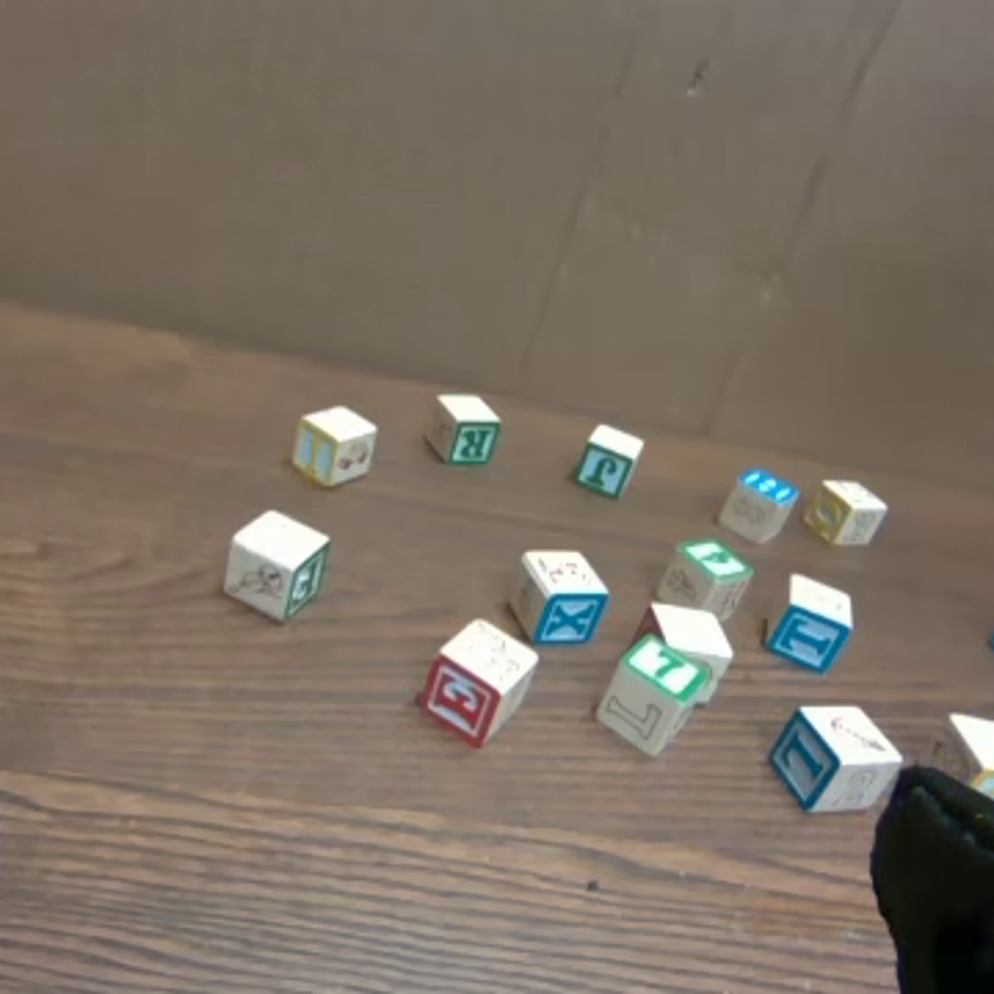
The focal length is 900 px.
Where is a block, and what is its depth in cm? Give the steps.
Pixel: (832, 757)
Endpoints: (795, 797), (871, 721)
Span in the image = √((871 - 795)² + (797 - 721)²) = 107 px
True span ≈ 4.2 cm
Distance = focal length · true span / span in the image = 900 · 4.2 / 107 = 35.3 cm
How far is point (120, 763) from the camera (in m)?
0.294
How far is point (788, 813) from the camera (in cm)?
34.6
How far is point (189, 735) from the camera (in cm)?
31.1
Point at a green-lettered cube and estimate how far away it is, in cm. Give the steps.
Pixel: (705, 581)
Endpoints: (669, 564), (743, 588)
Span in the image = √((743 - 669)² + (588 - 564)²) = 78 px
True span ≈ 3.6 cm
Distance = focal length · true span / span in the image = 900 · 3.6 / 78 = 41.5 cm
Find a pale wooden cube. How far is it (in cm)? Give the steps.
Pixel: (335, 437)
Endpoints: (296, 439), (375, 452)
Span in the image = √((375 - 296)² + (452 - 439)²) = 80 px
True span ≈ 4.2 cm
Distance = focal length · true span / span in the image = 900 · 4.2 / 80 = 47.2 cm
